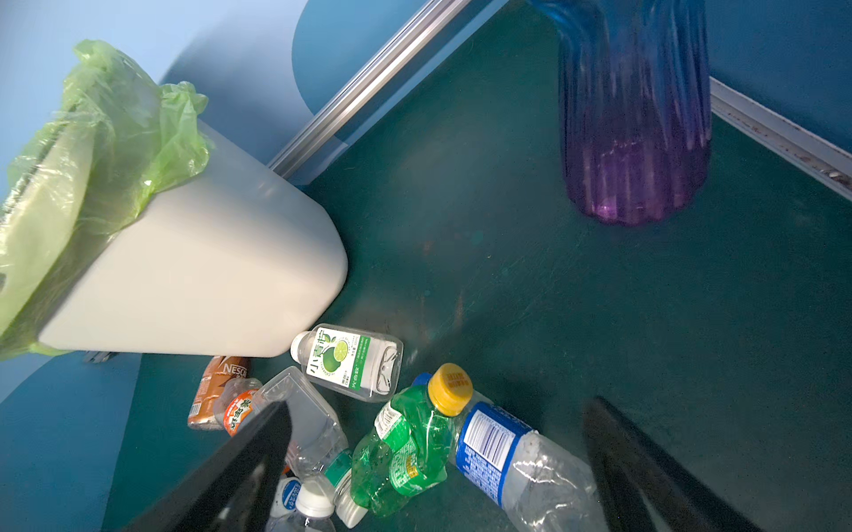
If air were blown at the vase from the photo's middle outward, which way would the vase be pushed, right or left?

Right

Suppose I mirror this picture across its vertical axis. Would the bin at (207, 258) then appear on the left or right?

Right

